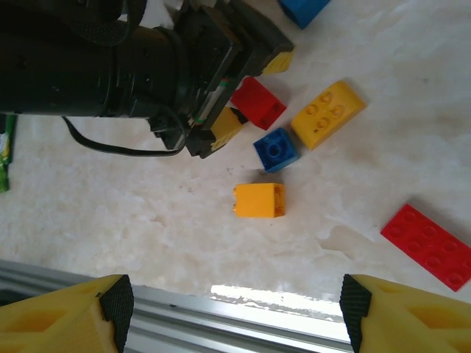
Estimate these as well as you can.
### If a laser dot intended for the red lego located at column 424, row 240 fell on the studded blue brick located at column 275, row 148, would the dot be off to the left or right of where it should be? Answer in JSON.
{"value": "left"}

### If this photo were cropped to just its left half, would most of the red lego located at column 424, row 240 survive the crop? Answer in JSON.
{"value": "no"}

